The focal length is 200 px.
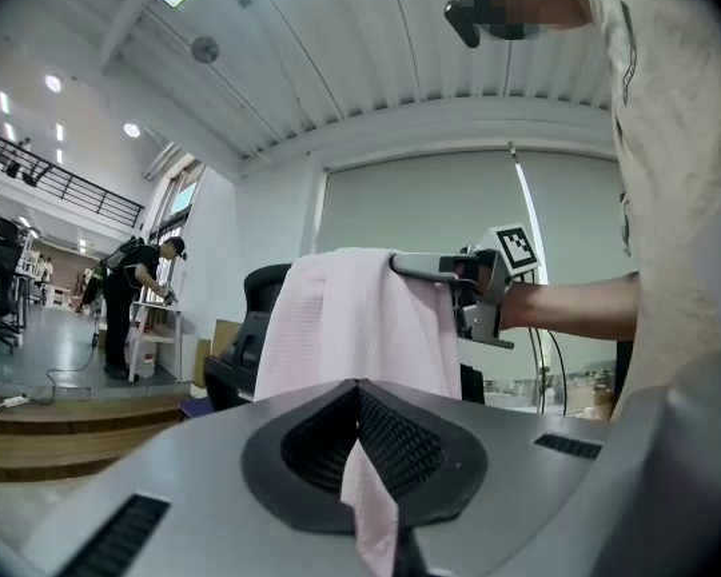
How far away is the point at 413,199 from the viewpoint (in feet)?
4.962

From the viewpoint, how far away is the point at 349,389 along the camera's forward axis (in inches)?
3.92

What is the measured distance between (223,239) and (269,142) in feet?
3.980

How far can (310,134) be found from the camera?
166.6 centimetres

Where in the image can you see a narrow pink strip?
(369, 505)

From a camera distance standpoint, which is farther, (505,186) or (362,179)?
(362,179)

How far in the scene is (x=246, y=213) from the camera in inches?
75.45

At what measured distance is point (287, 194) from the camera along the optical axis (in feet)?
5.718

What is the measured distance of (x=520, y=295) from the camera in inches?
8.90

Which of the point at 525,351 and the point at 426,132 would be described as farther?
the point at 426,132

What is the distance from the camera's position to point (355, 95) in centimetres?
129.8

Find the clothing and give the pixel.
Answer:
[355, 326]

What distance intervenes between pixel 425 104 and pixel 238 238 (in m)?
2.200

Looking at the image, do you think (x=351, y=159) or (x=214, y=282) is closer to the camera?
(x=351, y=159)

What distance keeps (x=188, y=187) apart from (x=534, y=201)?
5857 mm

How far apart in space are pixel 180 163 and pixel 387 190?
587.8 centimetres

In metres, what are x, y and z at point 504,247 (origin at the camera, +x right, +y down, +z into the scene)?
(0.175, -0.048, 0.214)

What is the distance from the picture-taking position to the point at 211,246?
80.83 inches

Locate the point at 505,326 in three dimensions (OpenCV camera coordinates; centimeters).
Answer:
(19.5, 5.3, 23.8)

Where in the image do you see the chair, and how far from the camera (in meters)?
[259, 313], 0.285 meters
